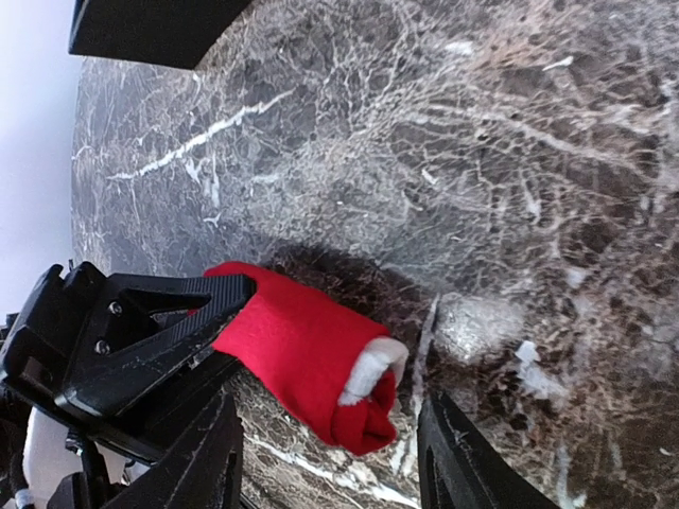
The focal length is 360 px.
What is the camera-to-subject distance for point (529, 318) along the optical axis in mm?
87

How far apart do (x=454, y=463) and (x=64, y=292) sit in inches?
6.20

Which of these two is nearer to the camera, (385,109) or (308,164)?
(385,109)

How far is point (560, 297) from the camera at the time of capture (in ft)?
0.264

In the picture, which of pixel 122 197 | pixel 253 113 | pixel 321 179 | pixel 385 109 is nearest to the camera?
pixel 385 109

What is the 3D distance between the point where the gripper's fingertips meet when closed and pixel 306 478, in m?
0.089

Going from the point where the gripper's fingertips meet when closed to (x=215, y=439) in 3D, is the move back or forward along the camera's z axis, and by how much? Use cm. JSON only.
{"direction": "back", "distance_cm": 2.0}

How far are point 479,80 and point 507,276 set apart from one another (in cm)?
5.5

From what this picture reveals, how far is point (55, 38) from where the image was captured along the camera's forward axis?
422mm

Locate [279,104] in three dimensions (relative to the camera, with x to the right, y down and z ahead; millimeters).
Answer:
(-21, -62, 141)

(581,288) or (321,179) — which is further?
(321,179)

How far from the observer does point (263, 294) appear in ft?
0.402

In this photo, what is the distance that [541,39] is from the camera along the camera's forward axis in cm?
7.4

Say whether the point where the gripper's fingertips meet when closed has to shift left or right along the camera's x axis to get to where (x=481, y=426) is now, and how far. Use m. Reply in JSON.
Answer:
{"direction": "right", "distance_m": 0.047}

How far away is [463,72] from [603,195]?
0.051m

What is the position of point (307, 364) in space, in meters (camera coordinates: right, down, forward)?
(-0.006, 0.032, 0.103)

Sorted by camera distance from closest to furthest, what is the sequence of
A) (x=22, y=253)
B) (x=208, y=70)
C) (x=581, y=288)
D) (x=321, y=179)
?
(x=581, y=288) < (x=321, y=179) < (x=208, y=70) < (x=22, y=253)

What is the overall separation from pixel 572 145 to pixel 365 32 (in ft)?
0.256

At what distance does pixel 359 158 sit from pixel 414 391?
80 millimetres

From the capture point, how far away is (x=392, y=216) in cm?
11.3

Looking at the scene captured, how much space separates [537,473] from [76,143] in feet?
2.053

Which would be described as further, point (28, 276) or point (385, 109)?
point (28, 276)

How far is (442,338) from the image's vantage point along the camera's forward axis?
105 millimetres

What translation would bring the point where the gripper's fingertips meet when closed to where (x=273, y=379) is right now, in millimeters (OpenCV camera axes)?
(-18, -13, 14)

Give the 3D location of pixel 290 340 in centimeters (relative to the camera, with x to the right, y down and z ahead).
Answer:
(-1.2, 2.6, 10.7)

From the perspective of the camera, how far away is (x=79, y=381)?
104 mm

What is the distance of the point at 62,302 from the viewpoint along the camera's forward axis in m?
0.125
